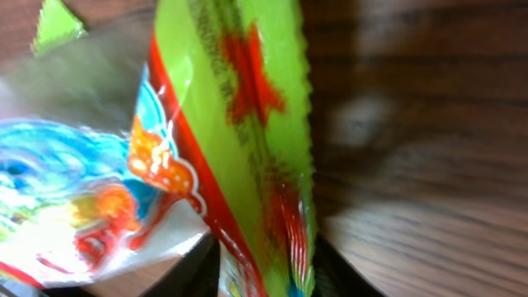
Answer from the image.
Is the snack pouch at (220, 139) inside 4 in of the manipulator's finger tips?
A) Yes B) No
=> A
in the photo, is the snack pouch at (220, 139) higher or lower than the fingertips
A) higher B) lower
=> A
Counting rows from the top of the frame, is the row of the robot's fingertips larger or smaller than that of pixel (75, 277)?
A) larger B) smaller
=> B
